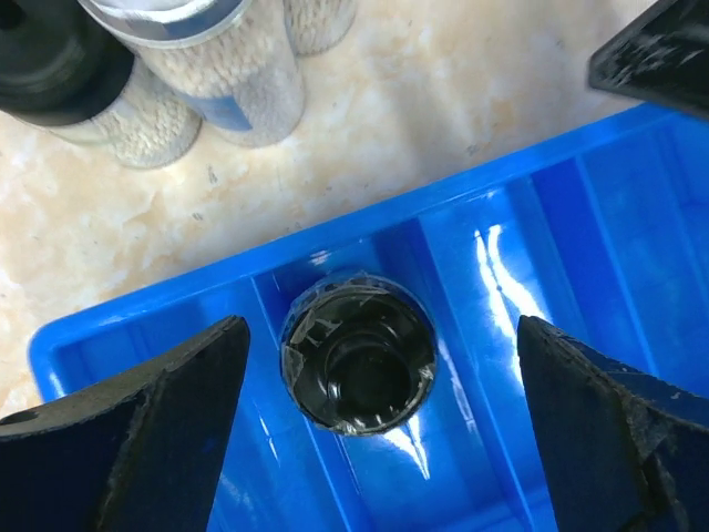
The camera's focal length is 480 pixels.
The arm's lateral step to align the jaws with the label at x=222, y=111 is 6.9 centimetres left.
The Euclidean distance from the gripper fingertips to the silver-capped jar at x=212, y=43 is 10.5 centimetres.
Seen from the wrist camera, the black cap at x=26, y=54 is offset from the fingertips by 12.3 centimetres left.
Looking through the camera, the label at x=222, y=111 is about 20.6 centimetres away.
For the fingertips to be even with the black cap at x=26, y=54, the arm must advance 8.0 centimetres.
